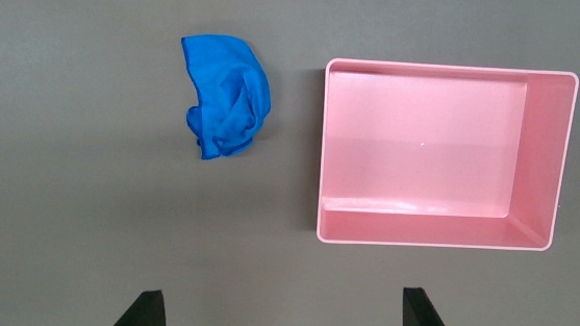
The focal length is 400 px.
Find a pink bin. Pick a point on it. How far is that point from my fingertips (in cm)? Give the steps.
Where the fingertips would meet: pixel (284, 296), depth ~ 16.4 cm
Pink bin: pixel (444, 155), depth ~ 62.5 cm
Ahead = object depth - fingertip depth = 62.5 - 16.4 = 46.1 cm
Right of the fingertips ~ 21.8 cm
Down from the fingertips ~ -5.0 cm
Total distance = sqrt(ahead**2 + right**2 + down**2) = sqrt(46.1**2 + 21.8**2 + (-5.0)**2) = 51.2 cm
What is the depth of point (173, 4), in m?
0.581
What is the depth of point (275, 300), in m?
0.669
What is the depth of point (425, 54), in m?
0.596
